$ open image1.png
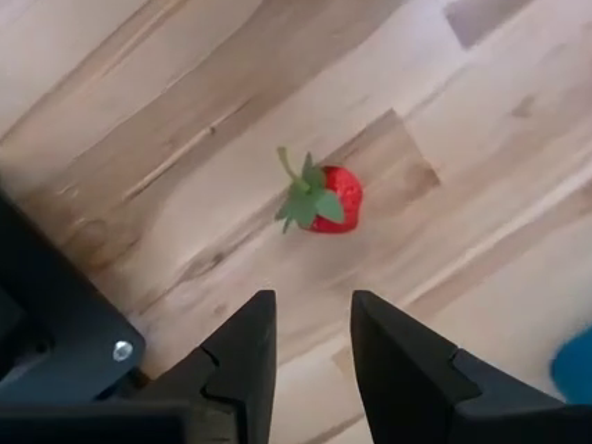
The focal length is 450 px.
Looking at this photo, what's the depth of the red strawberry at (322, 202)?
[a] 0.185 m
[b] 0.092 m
[a] 0.185 m
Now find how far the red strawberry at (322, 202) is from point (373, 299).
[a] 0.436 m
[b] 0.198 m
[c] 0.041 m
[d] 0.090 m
[d] 0.090 m
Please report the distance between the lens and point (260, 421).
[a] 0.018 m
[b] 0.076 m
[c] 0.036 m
[b] 0.076 m
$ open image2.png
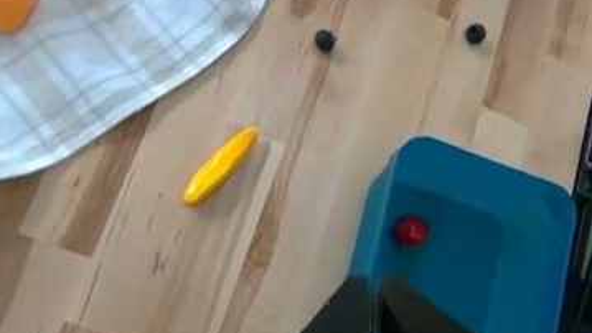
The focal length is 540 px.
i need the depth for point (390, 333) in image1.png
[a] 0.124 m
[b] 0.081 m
[b] 0.081 m
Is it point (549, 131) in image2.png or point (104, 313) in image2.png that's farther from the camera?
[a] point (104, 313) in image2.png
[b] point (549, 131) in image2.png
[b] point (549, 131) in image2.png
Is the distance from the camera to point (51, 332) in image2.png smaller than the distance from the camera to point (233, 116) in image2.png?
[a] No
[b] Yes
[b] Yes
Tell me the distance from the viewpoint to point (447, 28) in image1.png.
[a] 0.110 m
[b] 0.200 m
[b] 0.200 m
